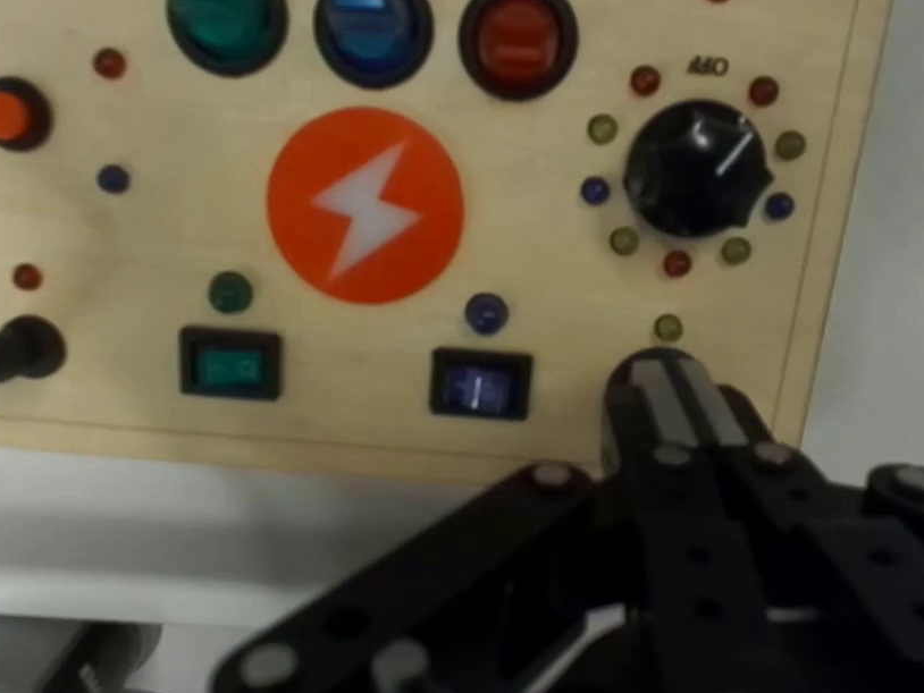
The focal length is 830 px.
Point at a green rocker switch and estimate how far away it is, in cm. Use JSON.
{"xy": [229, 366], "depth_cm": 17.4}
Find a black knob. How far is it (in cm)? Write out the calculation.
Pixel: (698, 169)
Opposite edges: (624, 187), (764, 151)
Size in pixels = √((764 − 624)² + (187 − 151)²) = 145 px
True size ≈ 2.6 cm
Depth = focal length × true size / size in pixels = 830 × 2.6 / 145 = 14.9 cm
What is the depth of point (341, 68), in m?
0.16
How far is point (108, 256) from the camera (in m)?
0.17
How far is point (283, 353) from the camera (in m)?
0.17
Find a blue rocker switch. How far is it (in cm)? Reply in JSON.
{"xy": [481, 386], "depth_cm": 17.4}
